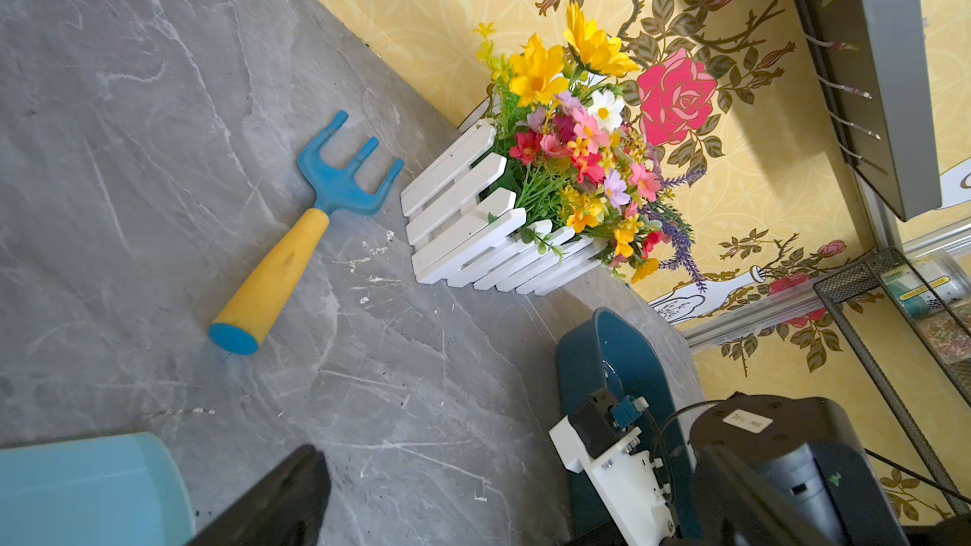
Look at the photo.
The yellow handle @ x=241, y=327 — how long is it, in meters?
Estimated 0.10 m.
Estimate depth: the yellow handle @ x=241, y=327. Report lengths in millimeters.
The depth is 200 mm.
